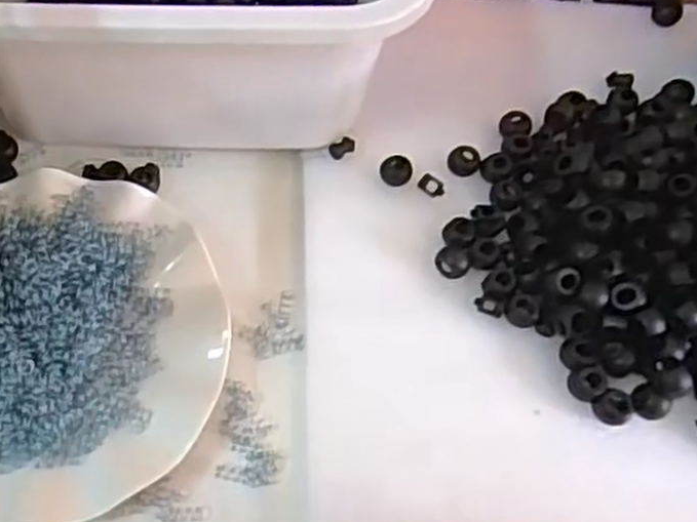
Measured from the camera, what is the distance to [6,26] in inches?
12.74

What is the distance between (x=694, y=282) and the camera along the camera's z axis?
42.2 centimetres

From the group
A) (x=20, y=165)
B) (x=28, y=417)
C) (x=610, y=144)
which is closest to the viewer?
(x=28, y=417)

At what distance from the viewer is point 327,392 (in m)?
0.389

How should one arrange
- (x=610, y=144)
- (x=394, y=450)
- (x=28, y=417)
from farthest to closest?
(x=610, y=144), (x=394, y=450), (x=28, y=417)

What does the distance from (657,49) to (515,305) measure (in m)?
0.230

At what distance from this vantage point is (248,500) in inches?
14.31

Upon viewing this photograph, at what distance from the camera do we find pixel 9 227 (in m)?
0.379

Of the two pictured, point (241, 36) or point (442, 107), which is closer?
point (241, 36)

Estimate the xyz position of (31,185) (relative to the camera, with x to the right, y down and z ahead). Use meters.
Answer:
(-0.174, -0.042, 0.403)

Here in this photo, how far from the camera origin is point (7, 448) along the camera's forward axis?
335 millimetres

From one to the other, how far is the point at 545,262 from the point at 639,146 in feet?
0.308

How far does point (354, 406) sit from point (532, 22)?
11.75 inches

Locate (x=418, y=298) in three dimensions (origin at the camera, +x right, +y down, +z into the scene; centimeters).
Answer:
(3.4, 2.0, 42.3)

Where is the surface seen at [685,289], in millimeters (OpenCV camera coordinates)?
(162, 15, 426)

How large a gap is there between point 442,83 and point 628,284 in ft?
0.536

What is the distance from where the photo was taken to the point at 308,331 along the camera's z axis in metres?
0.406

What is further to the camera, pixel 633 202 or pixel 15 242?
pixel 633 202

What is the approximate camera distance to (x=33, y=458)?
1.110 feet

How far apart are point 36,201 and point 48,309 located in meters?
0.073

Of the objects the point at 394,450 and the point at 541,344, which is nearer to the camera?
the point at 394,450

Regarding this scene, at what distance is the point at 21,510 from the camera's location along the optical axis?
0.322 meters

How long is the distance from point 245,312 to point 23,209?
0.132 m
